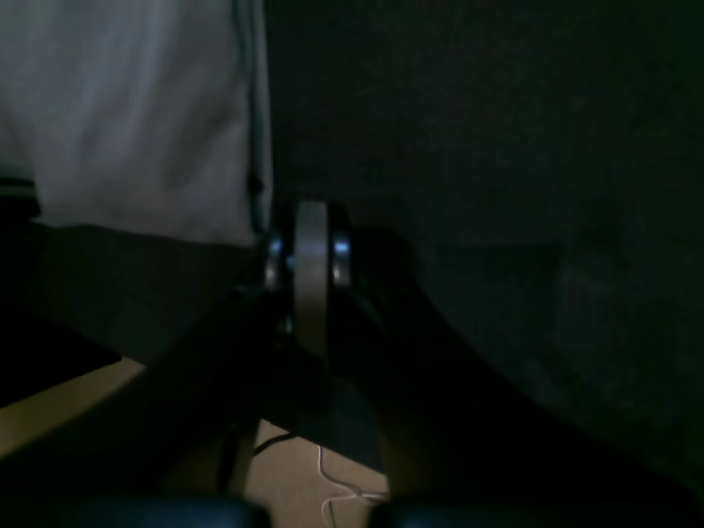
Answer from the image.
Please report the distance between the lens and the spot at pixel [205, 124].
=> 16.3 cm, roughly.
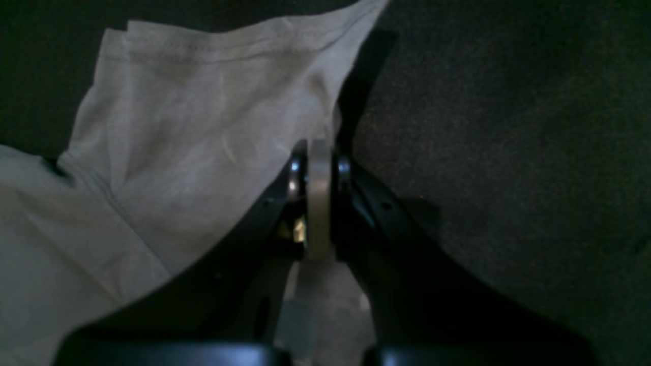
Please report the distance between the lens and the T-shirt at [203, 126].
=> 14.4 cm, roughly.
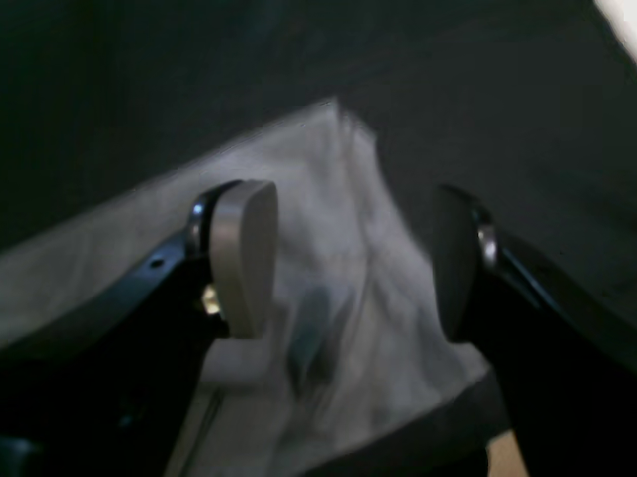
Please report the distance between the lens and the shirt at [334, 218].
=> 25.4 cm, roughly.
